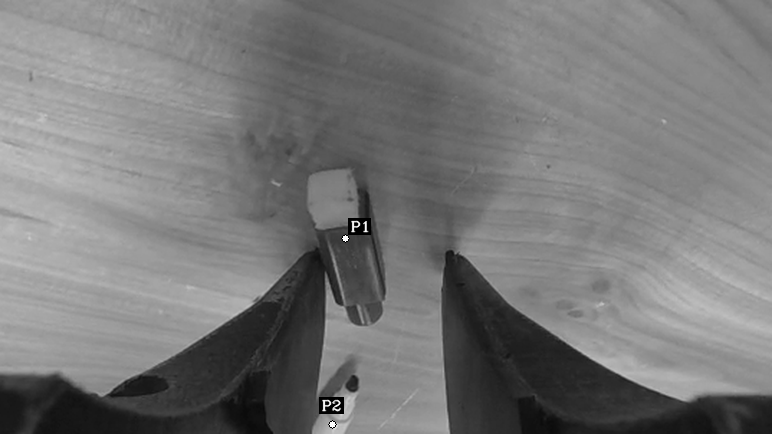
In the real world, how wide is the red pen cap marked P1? 0.013 m
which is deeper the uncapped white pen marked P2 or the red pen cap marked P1 the uncapped white pen
